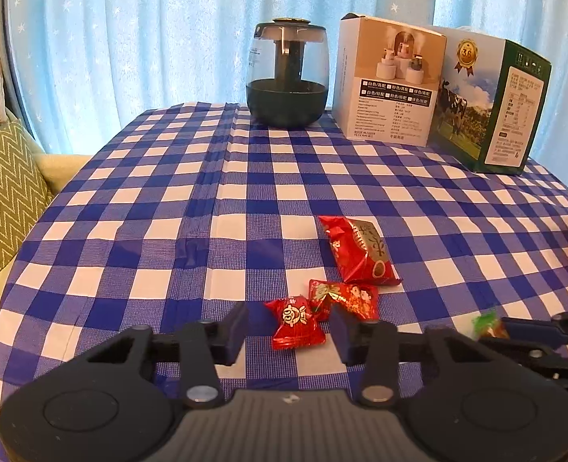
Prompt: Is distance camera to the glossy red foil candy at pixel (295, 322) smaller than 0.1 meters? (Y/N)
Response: N

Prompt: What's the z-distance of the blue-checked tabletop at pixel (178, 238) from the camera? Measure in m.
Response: 0.227 meters

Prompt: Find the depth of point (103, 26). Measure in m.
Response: 0.591 meters

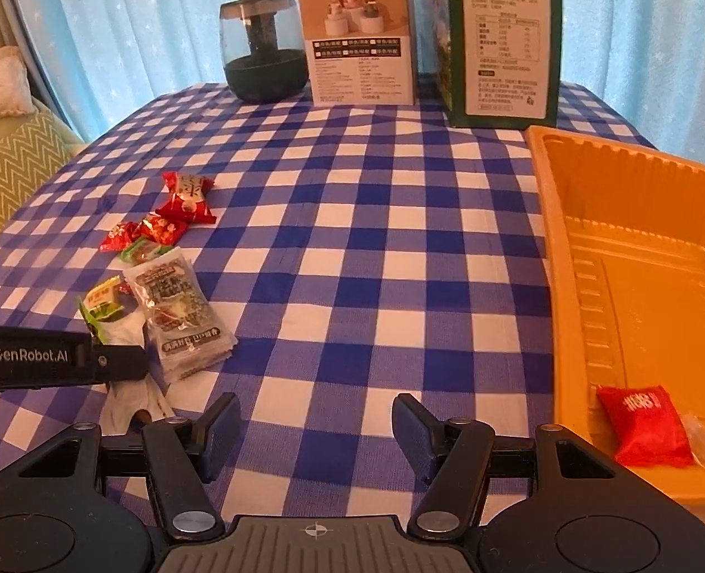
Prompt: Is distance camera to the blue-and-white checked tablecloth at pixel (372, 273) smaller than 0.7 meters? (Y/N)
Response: Y

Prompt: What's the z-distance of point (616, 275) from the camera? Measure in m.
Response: 0.255 meters

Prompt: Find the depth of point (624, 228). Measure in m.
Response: 0.289 meters

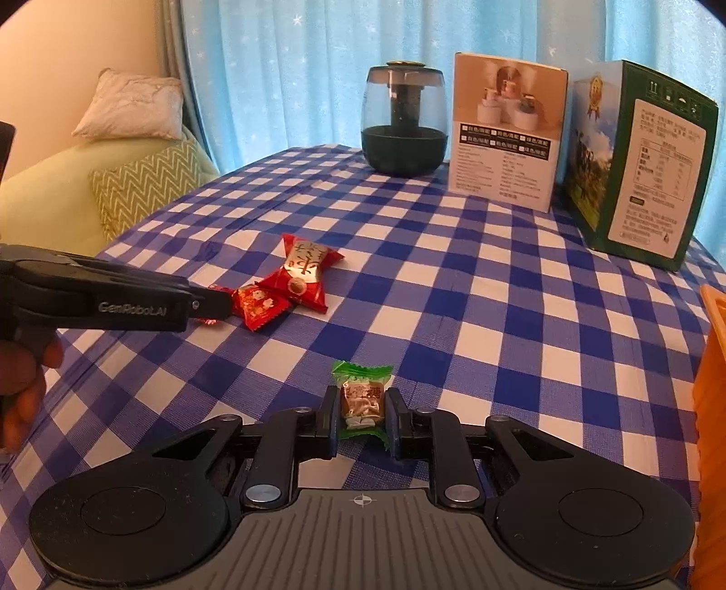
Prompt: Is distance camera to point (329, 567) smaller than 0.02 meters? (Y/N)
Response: N

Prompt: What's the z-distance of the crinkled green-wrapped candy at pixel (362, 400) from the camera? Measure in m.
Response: 0.132 meters

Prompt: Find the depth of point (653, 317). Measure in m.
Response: 0.205 meters

